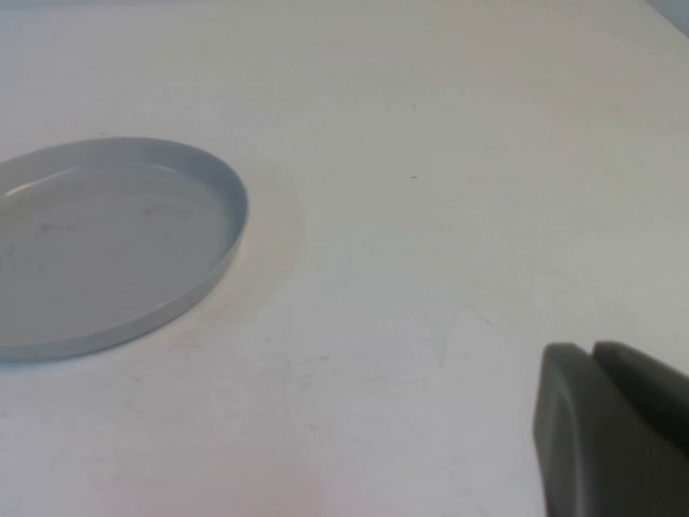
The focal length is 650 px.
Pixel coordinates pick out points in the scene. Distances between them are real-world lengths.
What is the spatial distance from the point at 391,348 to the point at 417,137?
9.31 inches

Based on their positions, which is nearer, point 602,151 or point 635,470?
point 635,470

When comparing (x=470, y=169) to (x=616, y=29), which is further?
(x=616, y=29)

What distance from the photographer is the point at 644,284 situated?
1.274 ft

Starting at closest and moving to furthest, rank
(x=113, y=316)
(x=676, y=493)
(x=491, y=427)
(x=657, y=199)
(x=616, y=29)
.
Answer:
(x=676, y=493) → (x=491, y=427) → (x=113, y=316) → (x=657, y=199) → (x=616, y=29)

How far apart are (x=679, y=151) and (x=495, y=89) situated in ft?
0.549

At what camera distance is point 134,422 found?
12.72 inches

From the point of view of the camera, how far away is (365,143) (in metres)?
0.529

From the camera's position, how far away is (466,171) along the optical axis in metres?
0.492

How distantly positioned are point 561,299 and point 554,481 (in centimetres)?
28.7

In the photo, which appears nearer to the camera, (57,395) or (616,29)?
(57,395)

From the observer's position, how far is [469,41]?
68.3 cm

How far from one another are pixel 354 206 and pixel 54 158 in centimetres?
23.3

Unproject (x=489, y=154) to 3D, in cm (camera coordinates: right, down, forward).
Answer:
(11.4, -9.2, 51.0)

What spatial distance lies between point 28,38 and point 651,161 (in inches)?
25.46

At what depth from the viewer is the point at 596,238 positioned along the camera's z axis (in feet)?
1.392

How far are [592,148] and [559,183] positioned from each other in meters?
0.060

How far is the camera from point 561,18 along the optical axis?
0.722 m

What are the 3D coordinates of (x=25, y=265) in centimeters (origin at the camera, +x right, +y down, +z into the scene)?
(-20.2, -0.4, 41.9)

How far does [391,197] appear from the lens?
46.9 centimetres

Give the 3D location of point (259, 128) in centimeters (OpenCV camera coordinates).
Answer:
(-7.0, -12.2, 55.3)

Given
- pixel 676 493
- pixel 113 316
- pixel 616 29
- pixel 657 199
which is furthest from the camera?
pixel 616 29

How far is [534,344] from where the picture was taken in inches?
14.01
